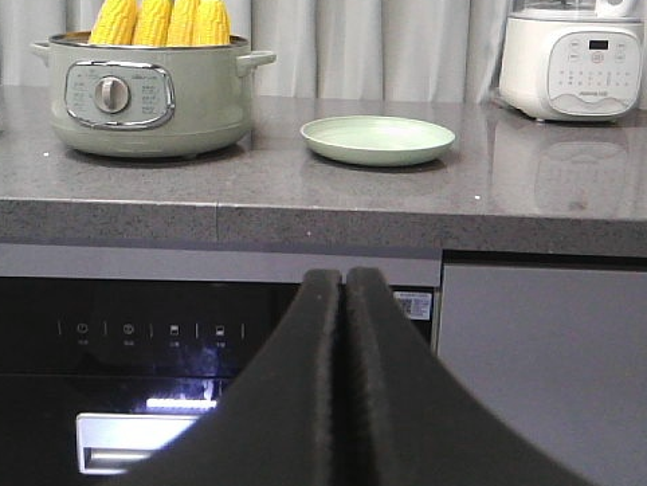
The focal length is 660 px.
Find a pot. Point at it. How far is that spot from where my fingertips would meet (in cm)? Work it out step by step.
Where the fingertips would meet: at (344, 317), depth ≈ 12.0 cm
Pot: at (124, 100), depth ≈ 72.1 cm
Ahead = object depth − fingertip depth = 72.1 − 12.0 = 60.1 cm
Right of the fingertips ≈ -23.8 cm
Down from the fingertips ≈ -8.7 cm
Distance = √(ahead² + right² + down²) = √(60.1² + (-23.8)² + (-8.7)²) = 65.2 cm
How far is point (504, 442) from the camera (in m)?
0.067
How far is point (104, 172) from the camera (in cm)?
73.2
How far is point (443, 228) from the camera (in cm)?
65.0
